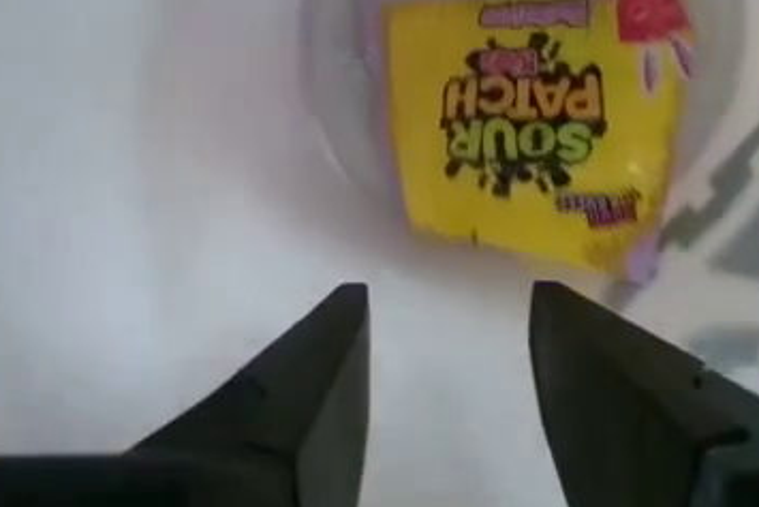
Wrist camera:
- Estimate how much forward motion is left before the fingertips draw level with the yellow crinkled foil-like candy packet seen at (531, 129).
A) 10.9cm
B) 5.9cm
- B
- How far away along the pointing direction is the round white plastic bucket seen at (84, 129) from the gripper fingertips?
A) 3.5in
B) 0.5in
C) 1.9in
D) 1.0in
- A
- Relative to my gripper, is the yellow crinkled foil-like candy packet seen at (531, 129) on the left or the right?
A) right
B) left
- A
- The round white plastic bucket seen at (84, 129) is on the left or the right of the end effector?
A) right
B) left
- B
